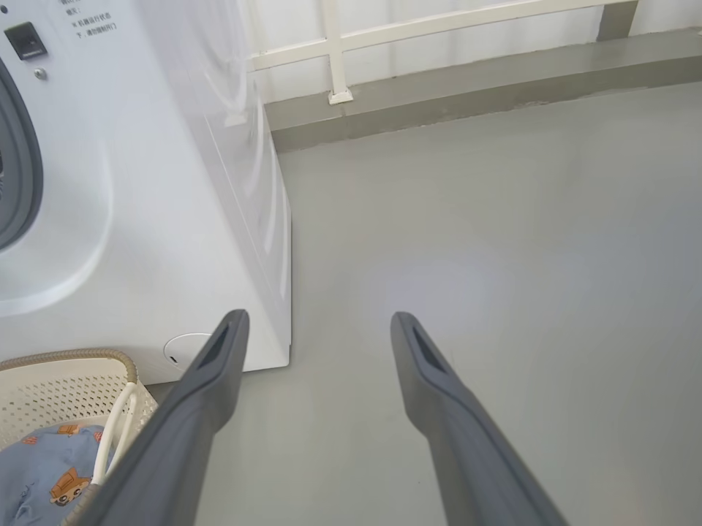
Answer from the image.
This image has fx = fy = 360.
<question>distance from the spot at pixel <36, 123> to the spot at pixel <148, 61>? Use centimetres.</question>
<answer>11.4</answer>
<question>Which is nearer to us in this shot, the spot at pixel <140, 376> or the spot at pixel <148, 61>?</question>
<answer>spot at pixel <148, 61></answer>
<question>Which has the larger distance to the camera, the spot at pixel <572, 65> or the spot at pixel <92, 128>?</question>
<answer>spot at pixel <572, 65></answer>
